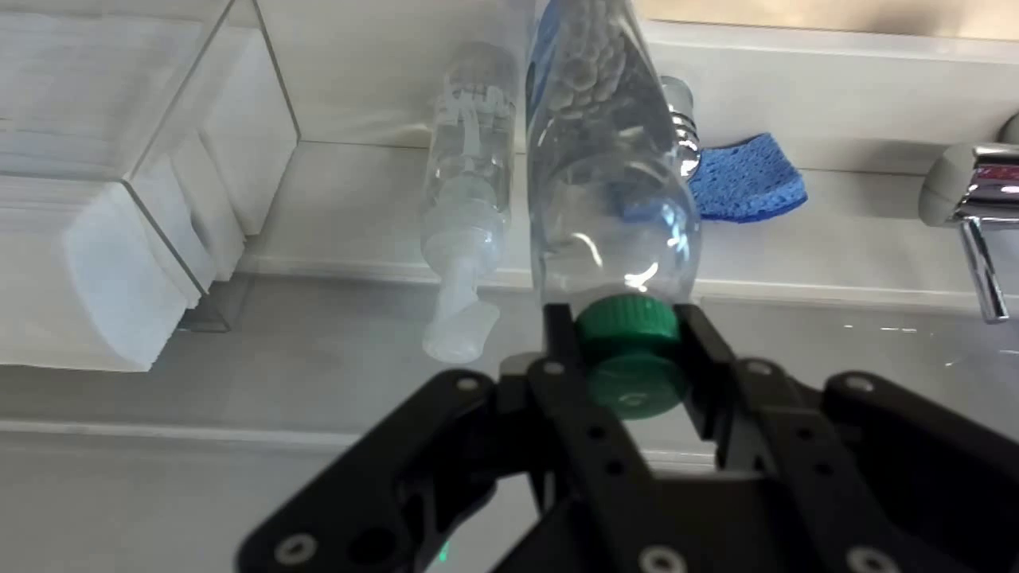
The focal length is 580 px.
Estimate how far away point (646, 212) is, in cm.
17.0
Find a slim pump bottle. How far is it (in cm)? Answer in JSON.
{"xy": [470, 183], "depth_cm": 30.4}
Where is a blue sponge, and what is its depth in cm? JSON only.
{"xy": [747, 179], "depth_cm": 36.5}
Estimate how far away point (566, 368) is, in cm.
12.9
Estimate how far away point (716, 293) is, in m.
0.372
